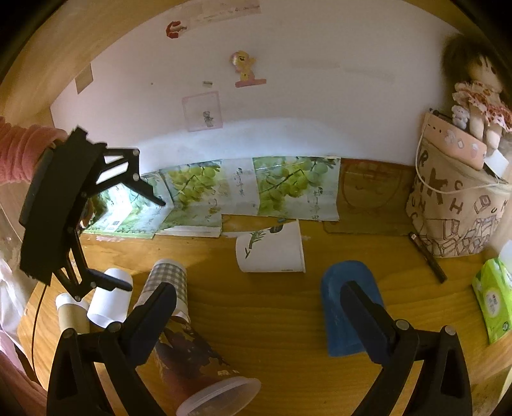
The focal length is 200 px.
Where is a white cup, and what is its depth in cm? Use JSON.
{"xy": [274, 249], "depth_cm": 22.7}
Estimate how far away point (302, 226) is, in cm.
34.0
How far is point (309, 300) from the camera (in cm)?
23.5
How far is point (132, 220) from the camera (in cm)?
43.2
